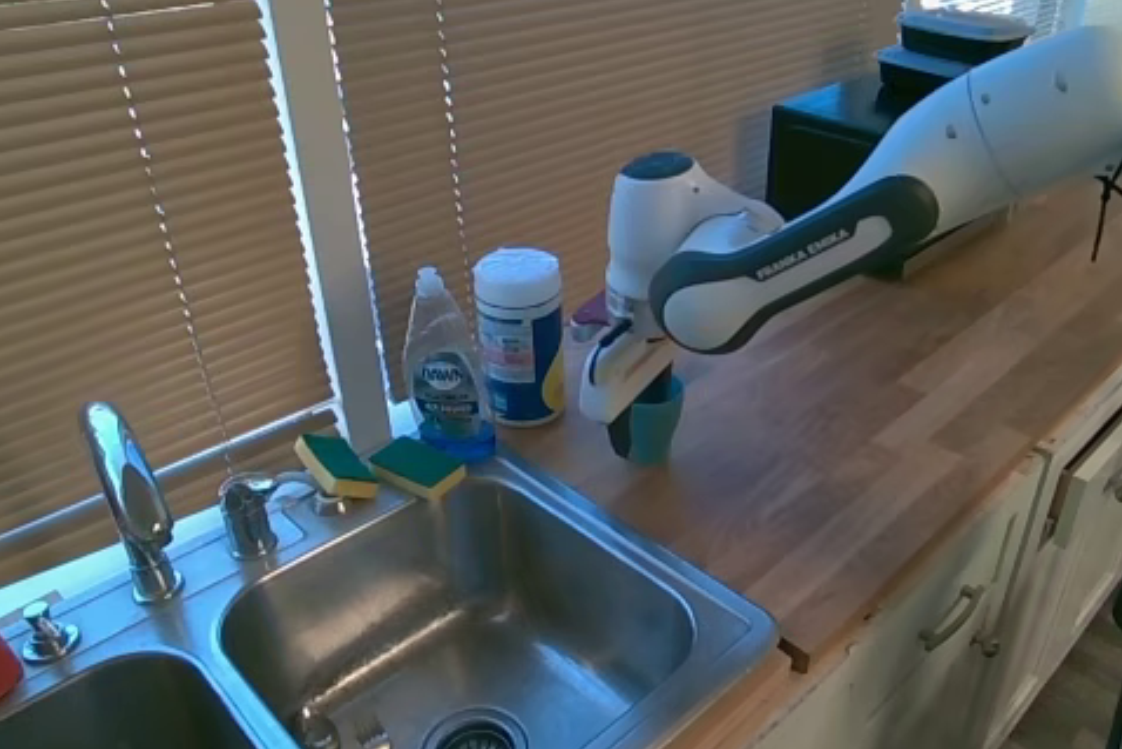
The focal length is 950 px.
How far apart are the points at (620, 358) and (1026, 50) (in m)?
0.444
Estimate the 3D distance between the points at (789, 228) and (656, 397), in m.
0.379
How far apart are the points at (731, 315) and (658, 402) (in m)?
0.317
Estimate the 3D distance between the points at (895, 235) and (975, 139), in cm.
9.0
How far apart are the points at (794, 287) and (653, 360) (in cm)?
26.2
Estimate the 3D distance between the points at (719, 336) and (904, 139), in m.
0.218
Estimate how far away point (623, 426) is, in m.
1.033
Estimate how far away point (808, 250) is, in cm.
76.1
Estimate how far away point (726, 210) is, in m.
0.878
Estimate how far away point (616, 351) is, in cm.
95.0
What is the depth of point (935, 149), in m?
0.724
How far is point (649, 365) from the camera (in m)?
1.010
